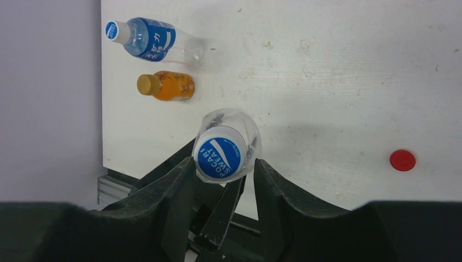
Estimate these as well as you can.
Measured in real life, the longer item of the red cap at (x=401, y=158) and the blue bottle at (x=154, y=42) is the blue bottle.
Vertical direction of the blue bottle at (x=154, y=42) from the orange bottle at (x=167, y=84) in the frame: up
In this photo, the way the blue-and-white cap at (x=218, y=154) must go, left or right, to reach the orange-gold cap at (x=148, y=83) is left.
Pushing the blue-and-white cap at (x=218, y=154) to the orange bottle at (x=167, y=84) moves it, in depth from the camera, farther
The orange-gold cap at (x=148, y=83) is the target; the vertical direction the blue-and-white cap at (x=218, y=154) needs to travel in the image is up.
